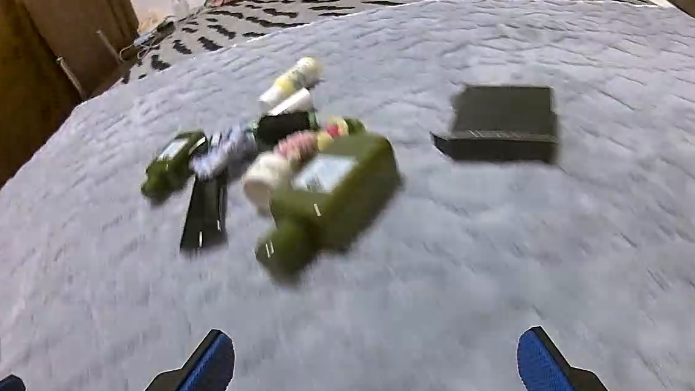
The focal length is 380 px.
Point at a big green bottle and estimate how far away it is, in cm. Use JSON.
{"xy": [347, 182], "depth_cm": 20.8}
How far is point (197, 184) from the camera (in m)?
0.28
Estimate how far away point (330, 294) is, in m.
0.19
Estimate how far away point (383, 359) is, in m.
0.16
